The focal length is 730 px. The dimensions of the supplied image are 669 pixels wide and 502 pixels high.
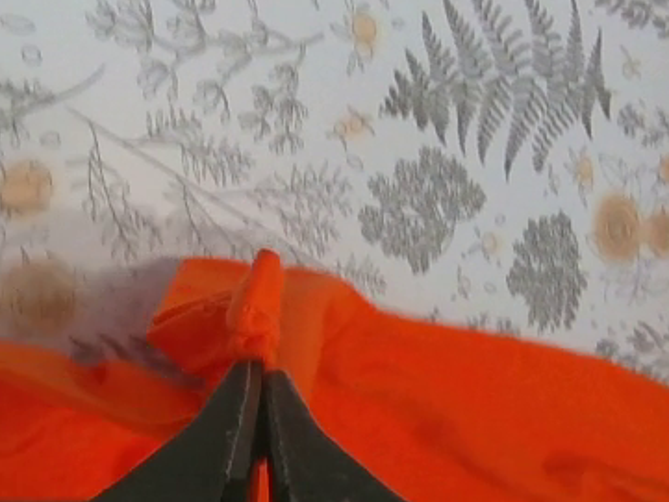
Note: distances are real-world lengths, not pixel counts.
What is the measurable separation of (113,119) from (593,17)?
0.278 meters

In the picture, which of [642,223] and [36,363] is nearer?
[36,363]

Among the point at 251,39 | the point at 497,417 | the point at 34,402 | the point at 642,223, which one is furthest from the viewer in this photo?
the point at 642,223

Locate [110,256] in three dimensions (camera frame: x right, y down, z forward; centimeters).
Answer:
(-8.5, 0.2, 26.9)

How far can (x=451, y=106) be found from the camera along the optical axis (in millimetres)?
361

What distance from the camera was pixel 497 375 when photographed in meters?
0.364

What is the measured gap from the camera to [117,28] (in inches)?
10.75

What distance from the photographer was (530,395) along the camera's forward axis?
37.3cm

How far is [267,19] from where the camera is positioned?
30.8 cm

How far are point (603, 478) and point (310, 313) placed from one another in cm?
19.5

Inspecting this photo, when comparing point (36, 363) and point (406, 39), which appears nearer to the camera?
point (36, 363)

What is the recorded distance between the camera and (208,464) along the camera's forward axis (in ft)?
0.295

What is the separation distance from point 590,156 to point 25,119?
0.296 metres

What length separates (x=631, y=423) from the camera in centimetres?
39.8

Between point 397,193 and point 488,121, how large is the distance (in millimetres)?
68

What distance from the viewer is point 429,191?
35.3cm

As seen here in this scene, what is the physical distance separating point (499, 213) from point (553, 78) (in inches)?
3.20

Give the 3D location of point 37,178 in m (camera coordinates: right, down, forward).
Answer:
(-0.107, -0.026, 0.256)

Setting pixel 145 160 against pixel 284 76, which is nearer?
pixel 145 160

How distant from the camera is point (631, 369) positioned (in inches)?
16.97

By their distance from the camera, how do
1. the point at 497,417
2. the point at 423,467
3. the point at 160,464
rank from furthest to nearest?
the point at 497,417 → the point at 423,467 → the point at 160,464

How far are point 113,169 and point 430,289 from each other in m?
0.160

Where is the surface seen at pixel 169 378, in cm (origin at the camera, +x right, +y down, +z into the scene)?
(-6.3, 4.9, 27.2)
